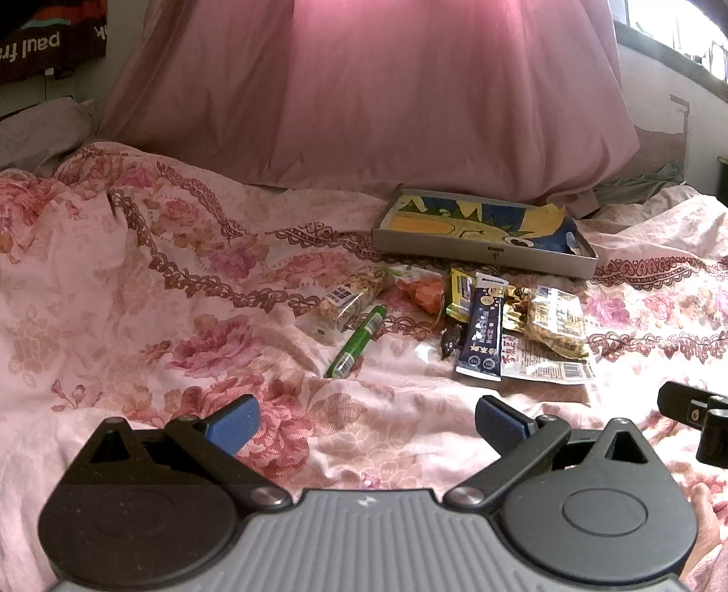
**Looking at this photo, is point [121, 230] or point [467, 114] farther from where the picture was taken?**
point [467, 114]

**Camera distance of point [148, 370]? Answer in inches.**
around 13.2 inches

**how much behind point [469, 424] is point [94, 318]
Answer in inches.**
around 2.8 inches

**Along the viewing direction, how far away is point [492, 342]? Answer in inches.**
around 13.5 inches

